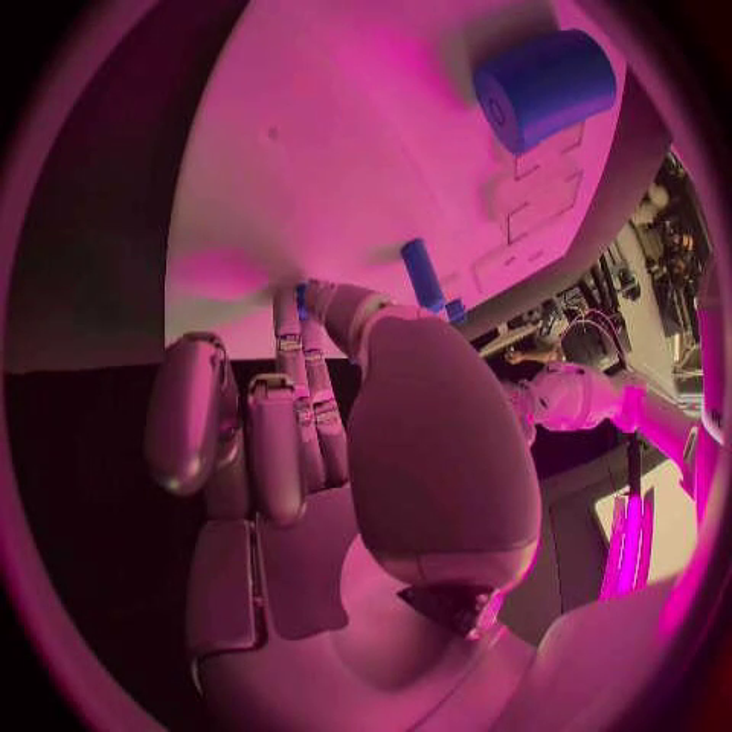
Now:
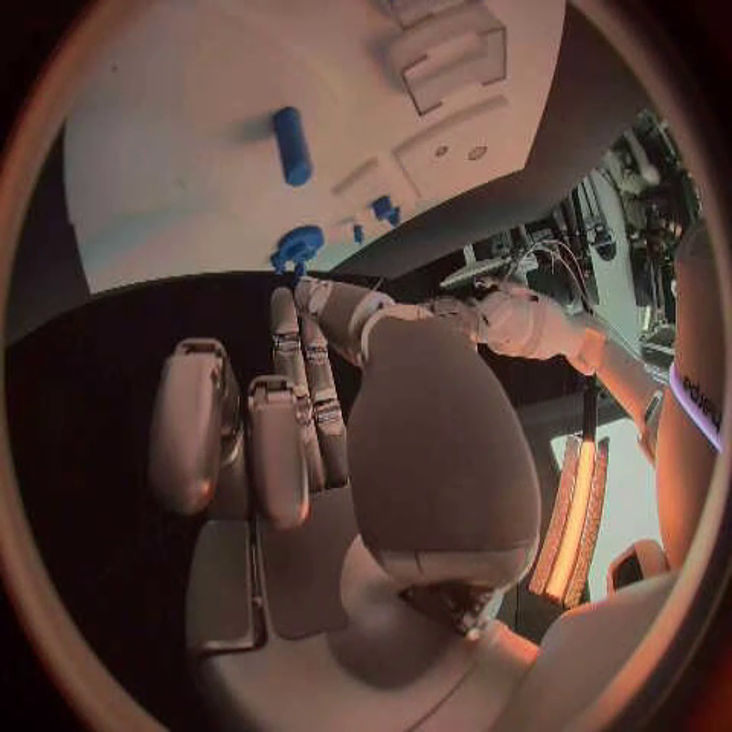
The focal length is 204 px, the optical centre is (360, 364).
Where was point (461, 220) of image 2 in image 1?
[507, 304]
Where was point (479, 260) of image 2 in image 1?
[512, 329]
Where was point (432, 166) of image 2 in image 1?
[499, 273]
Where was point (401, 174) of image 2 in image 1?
[474, 281]
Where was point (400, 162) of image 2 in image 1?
[475, 272]
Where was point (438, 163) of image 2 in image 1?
[504, 270]
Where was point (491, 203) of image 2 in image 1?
[534, 286]
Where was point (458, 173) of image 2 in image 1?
[515, 272]
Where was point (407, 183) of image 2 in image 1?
[476, 287]
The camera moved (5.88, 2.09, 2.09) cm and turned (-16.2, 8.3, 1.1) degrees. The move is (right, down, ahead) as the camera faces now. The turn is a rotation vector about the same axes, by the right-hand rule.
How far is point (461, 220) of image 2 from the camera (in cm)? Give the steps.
In image 1: (507, 304)
Lens distortion: too large to triangulate
Depth by eye ~ 35.5 cm
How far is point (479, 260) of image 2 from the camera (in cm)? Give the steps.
In image 1: (512, 329)
Lens distortion: too large to triangulate
Depth by eye ~ 134.2 cm
